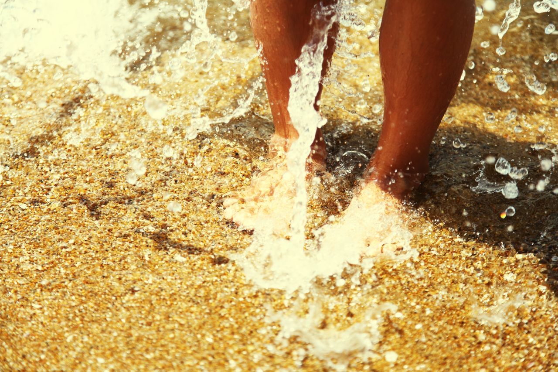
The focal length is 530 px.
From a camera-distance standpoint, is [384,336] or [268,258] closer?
[384,336]

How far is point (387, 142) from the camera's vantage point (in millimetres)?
1659

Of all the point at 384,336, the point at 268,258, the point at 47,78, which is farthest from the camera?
the point at 47,78

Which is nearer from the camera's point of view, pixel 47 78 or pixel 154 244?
pixel 154 244

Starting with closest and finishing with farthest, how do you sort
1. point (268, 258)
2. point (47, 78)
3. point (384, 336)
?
point (384, 336)
point (268, 258)
point (47, 78)

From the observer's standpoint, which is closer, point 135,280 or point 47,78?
point 135,280

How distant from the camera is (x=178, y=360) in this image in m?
1.33

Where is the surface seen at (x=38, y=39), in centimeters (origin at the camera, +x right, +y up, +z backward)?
(-119, 73, -262)

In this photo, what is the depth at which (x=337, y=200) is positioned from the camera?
1841mm

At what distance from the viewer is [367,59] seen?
2627 millimetres

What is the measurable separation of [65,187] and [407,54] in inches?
50.5

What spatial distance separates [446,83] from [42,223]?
4.46ft

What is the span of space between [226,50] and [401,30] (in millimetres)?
1365

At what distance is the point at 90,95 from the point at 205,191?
86 centimetres

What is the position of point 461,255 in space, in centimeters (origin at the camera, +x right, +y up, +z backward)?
(56, -21, -163)

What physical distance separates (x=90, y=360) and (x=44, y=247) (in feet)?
1.63

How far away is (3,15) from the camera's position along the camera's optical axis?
2613 mm

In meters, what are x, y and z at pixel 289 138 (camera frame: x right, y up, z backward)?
(0.04, 0.16, -1.82)

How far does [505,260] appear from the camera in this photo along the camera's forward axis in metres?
1.59

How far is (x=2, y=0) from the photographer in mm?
2658

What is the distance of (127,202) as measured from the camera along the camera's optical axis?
1856 mm

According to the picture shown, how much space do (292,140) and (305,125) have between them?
0.08 meters

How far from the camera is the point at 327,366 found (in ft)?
4.34
